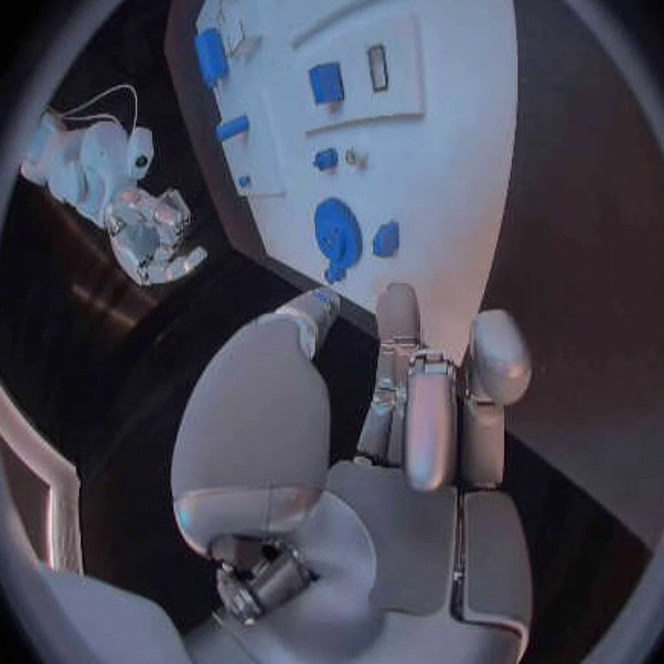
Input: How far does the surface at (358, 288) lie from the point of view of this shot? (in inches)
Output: 10.0 inches
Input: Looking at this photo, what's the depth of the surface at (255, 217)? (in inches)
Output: 14.6 inches
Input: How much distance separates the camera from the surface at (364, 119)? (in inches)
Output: 4.8 inches
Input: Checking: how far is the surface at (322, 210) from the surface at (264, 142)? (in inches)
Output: 4.5 inches
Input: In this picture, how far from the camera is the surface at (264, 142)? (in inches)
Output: 8.1 inches
